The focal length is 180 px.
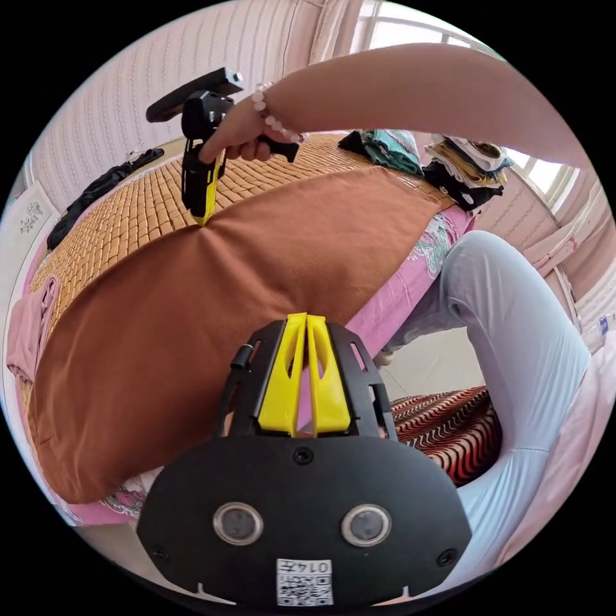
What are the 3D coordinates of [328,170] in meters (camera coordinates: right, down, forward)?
(0.052, -0.411, 0.418)

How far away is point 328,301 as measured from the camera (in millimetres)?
204

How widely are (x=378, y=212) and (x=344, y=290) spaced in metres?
0.218

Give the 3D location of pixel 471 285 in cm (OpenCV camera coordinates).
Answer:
(31.6, -5.7, 26.6)

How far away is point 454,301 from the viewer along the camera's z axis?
0.321 m

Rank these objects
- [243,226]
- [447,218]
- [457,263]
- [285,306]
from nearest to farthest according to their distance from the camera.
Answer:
[285,306] < [243,226] < [457,263] < [447,218]

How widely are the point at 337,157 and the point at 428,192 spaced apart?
36.2 centimetres

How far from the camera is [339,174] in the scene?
352 mm

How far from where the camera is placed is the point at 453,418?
251 millimetres

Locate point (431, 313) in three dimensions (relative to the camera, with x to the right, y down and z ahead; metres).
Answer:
(0.316, -0.002, 0.410)

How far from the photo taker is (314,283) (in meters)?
0.210

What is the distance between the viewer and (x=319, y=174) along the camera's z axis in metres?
0.397

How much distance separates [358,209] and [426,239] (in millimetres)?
171

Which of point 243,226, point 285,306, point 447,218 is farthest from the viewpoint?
point 447,218

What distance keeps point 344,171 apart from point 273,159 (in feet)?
0.844

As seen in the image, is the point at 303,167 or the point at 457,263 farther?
the point at 303,167

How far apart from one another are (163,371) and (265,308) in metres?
0.132

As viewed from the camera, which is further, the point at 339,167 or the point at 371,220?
the point at 339,167

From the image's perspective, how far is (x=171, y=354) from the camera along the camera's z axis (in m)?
0.156

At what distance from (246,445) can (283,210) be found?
1.015ft

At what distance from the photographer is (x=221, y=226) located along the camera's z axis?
238 mm

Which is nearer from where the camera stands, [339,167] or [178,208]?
[178,208]

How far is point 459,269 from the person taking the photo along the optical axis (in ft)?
0.988
